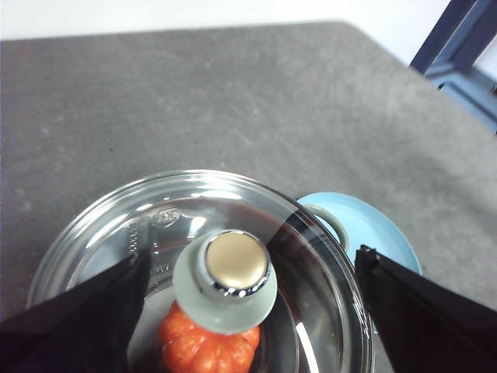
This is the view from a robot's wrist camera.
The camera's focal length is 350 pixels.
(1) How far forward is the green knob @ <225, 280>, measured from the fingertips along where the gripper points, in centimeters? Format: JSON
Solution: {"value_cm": 6.1}
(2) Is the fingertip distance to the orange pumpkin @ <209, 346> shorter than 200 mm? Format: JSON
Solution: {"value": true}
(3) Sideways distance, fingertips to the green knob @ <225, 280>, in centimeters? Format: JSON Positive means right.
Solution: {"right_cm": -1.7}
